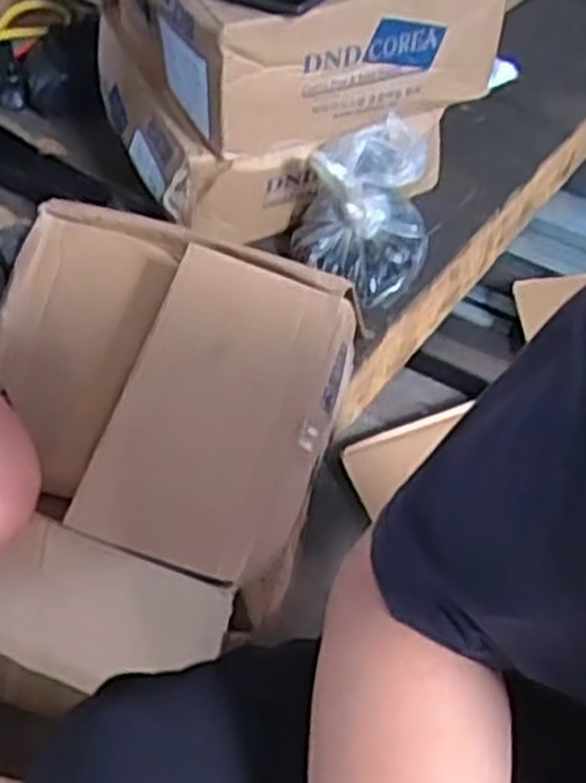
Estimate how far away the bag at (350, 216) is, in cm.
90.6
